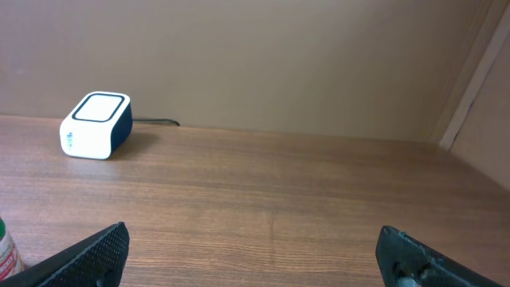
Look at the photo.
forward reach from the gripper tips to the small white box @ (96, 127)	34.0 centimetres
the small white box left-right relation to gripper	left
